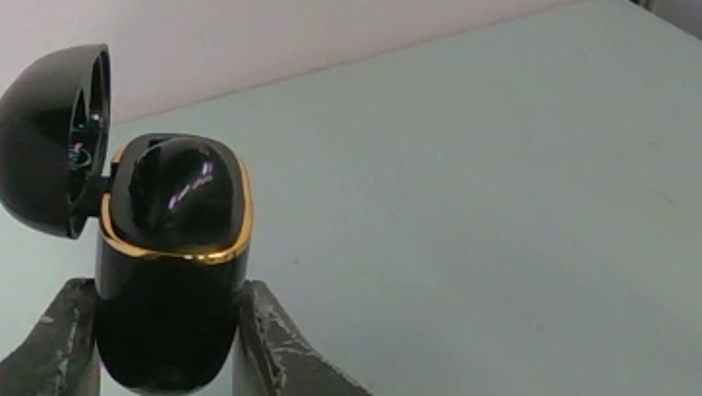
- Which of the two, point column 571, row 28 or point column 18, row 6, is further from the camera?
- Point column 571, row 28 is farther.
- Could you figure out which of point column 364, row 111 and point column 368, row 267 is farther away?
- It would be point column 364, row 111.
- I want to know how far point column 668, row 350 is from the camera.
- Its depth is about 66.2 centimeters.
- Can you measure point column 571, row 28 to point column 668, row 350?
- Somewhere around 48.2 centimeters.
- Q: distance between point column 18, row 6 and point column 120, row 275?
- I'd say 66.4 centimeters.
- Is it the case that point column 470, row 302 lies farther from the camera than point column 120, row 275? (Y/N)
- Y
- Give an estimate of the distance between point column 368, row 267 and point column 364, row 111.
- Straight line: 22.6 centimeters.
